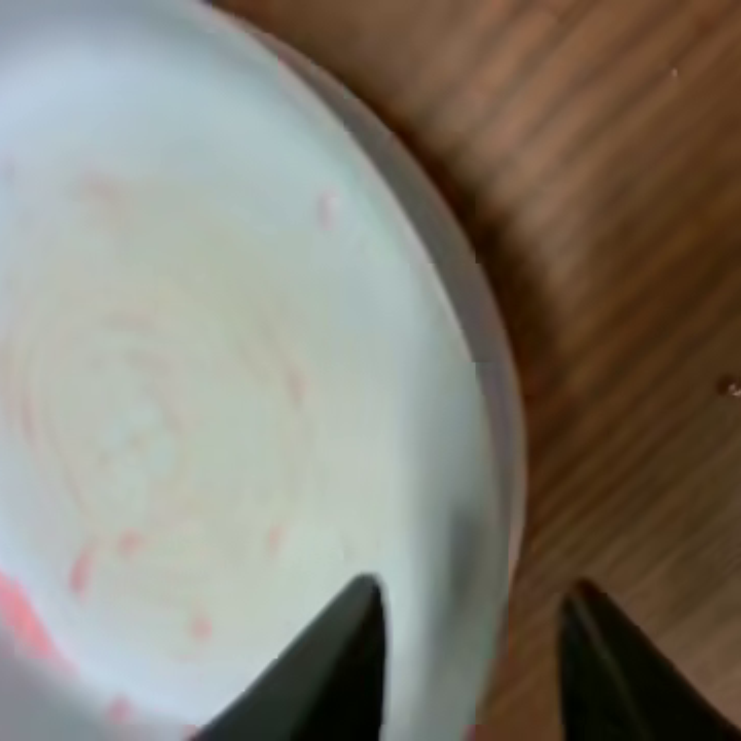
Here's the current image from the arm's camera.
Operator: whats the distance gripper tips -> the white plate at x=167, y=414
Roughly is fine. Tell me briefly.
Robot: The white plate sits 104 millimeters from the gripper's fingertips.
